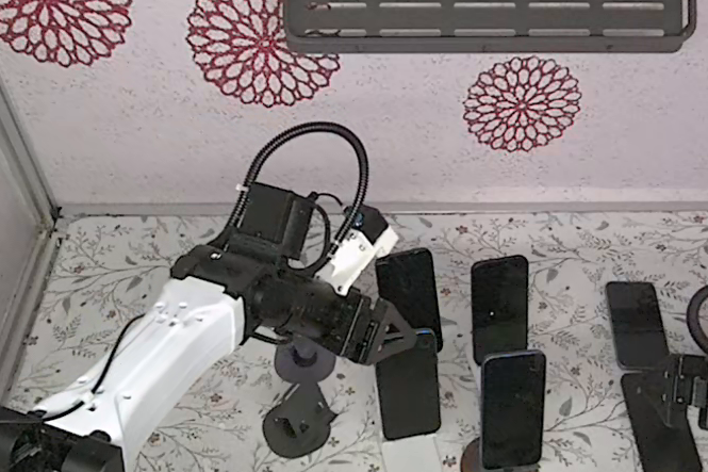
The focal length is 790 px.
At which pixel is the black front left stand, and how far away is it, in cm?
(302, 420), 94.6 cm
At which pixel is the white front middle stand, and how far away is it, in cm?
(413, 461), 95.8 cm
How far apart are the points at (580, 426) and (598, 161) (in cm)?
44.3
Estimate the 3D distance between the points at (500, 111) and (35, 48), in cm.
65.0
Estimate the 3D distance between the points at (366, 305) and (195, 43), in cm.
51.5
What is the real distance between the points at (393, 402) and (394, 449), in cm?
7.4
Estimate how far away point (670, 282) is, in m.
1.148
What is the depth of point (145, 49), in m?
1.067
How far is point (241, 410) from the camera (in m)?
1.014
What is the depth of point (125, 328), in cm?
58.2
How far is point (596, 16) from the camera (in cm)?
95.5
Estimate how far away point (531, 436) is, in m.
0.889
